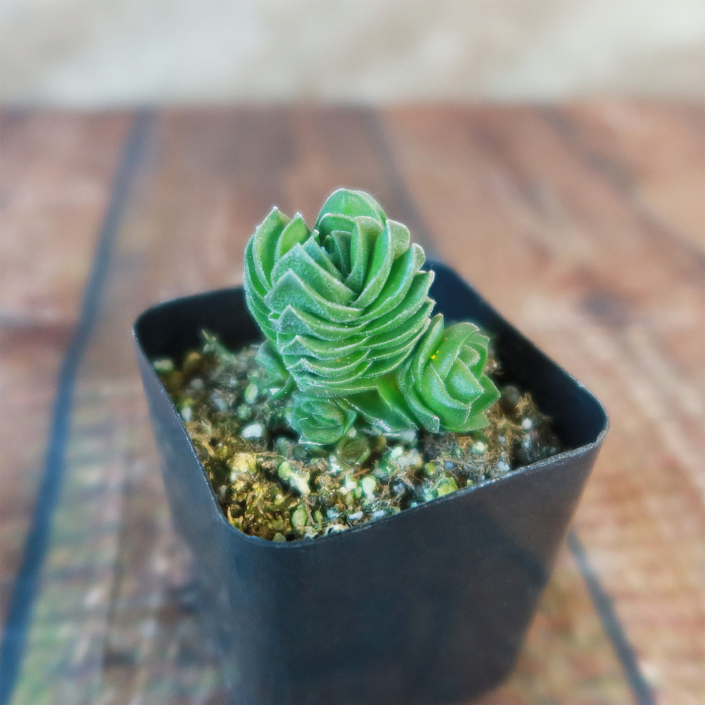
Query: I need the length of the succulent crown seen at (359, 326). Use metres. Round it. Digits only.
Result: 0.04
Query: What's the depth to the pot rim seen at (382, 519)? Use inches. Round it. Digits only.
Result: 6
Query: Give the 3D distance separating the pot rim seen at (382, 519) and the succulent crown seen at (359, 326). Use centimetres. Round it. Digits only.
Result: 3
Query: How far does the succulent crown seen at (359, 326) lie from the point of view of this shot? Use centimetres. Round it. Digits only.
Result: 15
